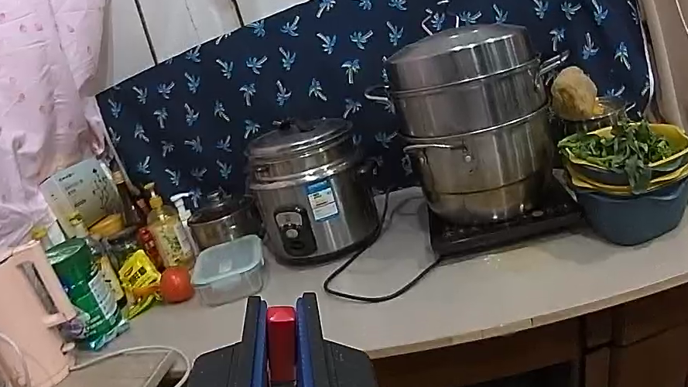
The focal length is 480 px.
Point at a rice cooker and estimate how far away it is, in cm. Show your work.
Pixel: (308, 181)
Endpoints: (257, 207), (368, 169)
Size in the image = √((368 − 257)² + (207 − 169)²) = 117 px
Physical size ≈ 24.0 cm
Distance from the camera = focal length × physical size ÷ size in the image = 480 × 24.0 ÷ 117 = 98.5 cm
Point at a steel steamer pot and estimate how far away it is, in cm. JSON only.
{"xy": [467, 90], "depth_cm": 72.1}
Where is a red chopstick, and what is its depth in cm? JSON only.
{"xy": [282, 317], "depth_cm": 11.0}
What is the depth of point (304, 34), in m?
1.113
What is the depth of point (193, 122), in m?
1.276
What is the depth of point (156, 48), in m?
1.329
